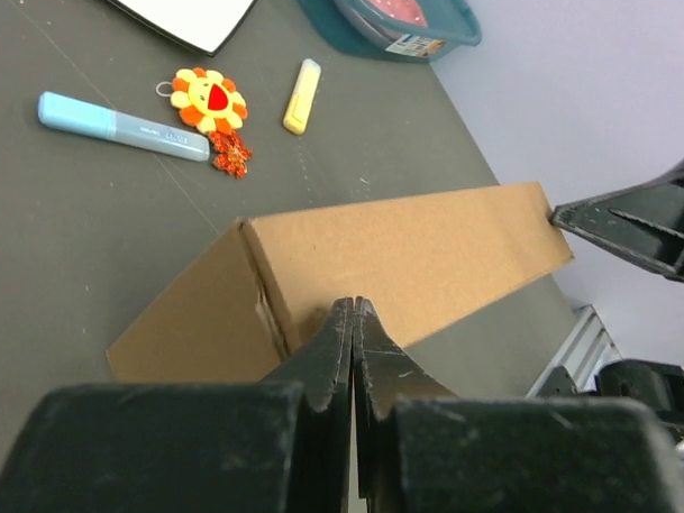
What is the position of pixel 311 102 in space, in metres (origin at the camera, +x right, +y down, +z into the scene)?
(-0.034, -0.174, 0.496)

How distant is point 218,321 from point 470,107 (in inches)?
29.09

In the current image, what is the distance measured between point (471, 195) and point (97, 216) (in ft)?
0.81

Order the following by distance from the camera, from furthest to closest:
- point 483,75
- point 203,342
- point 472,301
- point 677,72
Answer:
point 483,75, point 677,72, point 472,301, point 203,342

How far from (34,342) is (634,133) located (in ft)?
2.49

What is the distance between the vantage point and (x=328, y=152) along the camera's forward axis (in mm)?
480

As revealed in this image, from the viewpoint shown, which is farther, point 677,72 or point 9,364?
point 677,72

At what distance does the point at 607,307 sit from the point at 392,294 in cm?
70.9

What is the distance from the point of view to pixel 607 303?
0.73 m

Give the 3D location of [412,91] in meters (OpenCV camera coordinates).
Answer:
(0.108, -0.253, 0.667)

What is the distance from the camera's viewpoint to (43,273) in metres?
0.27

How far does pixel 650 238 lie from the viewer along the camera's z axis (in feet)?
0.94

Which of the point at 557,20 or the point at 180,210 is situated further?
the point at 557,20

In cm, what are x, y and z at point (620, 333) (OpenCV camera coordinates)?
(47.4, 13.2, 73.2)

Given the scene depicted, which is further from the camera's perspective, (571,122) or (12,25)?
(571,122)

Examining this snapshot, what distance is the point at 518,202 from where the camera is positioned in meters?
0.29

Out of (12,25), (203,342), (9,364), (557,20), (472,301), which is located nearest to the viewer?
(203,342)

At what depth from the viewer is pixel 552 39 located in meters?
0.68

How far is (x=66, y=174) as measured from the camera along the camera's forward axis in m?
0.30

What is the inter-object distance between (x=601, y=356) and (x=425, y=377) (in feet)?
2.46

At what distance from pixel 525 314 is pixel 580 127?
31.9 centimetres

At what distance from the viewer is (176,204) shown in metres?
0.34

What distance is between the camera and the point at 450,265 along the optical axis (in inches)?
8.16
